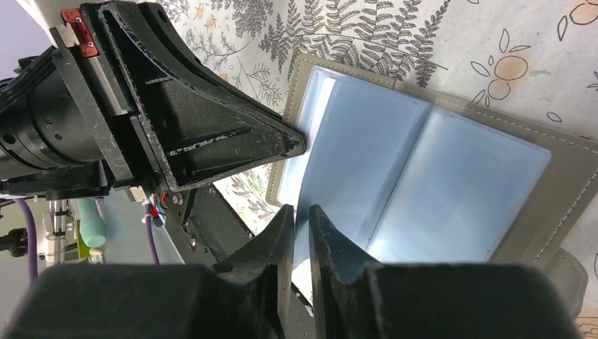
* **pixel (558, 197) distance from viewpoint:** 0.127 m.
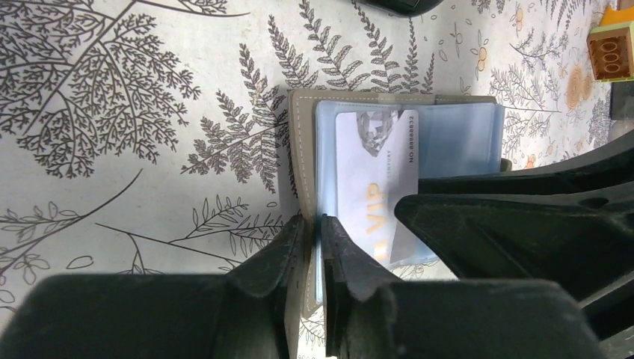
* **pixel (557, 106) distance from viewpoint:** 0.322 m.
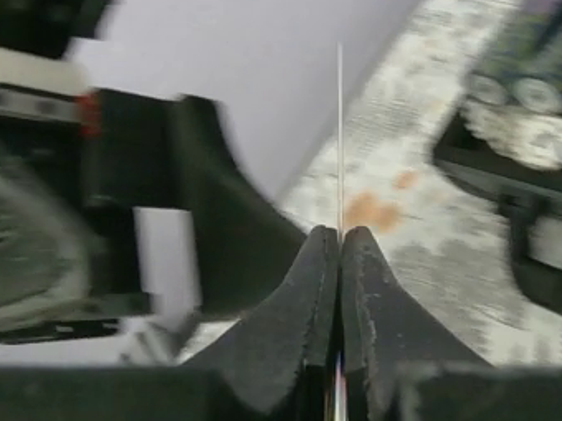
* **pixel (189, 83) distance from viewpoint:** 0.789 m.
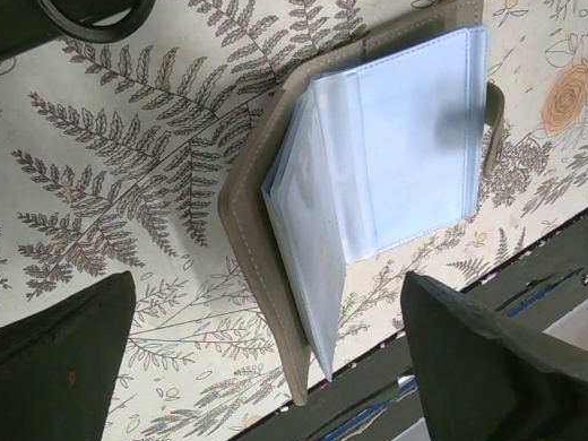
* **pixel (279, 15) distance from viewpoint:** 0.161 m.
